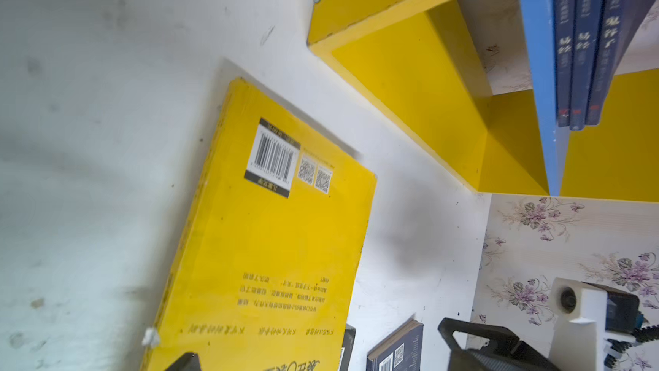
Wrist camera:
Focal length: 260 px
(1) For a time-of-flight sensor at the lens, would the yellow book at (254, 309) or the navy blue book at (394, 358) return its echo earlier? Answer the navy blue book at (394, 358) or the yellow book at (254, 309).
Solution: the yellow book
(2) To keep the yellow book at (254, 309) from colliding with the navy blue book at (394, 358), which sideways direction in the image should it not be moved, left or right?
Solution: right
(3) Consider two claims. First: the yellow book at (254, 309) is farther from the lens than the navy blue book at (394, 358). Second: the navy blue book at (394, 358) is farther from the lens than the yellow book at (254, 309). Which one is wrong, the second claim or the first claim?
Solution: the first claim
